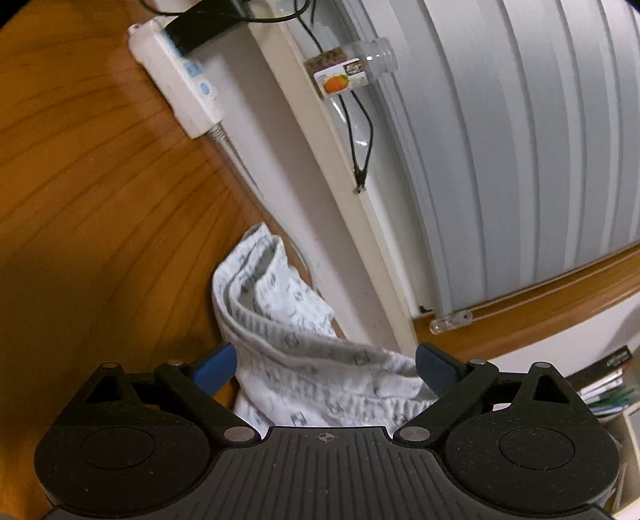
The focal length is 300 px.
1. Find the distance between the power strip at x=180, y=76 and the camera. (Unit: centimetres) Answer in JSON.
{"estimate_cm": 18}
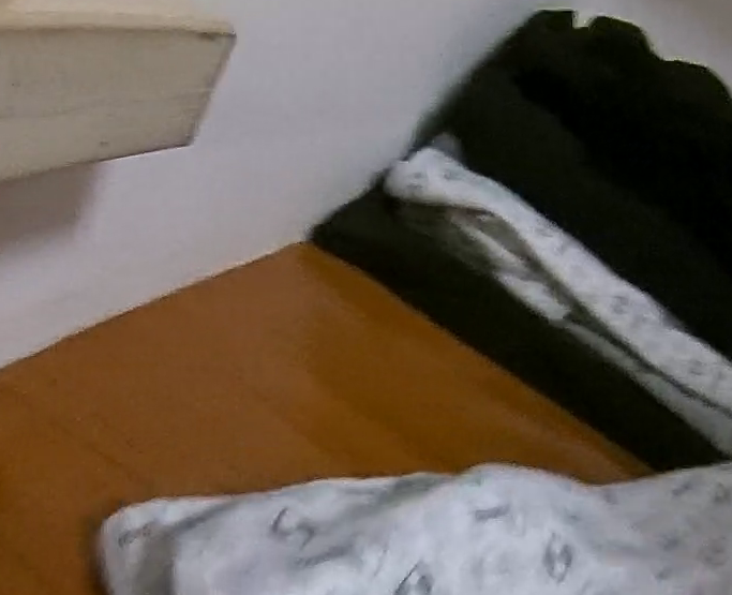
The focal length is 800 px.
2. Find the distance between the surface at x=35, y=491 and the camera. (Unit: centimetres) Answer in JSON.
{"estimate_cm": 18}
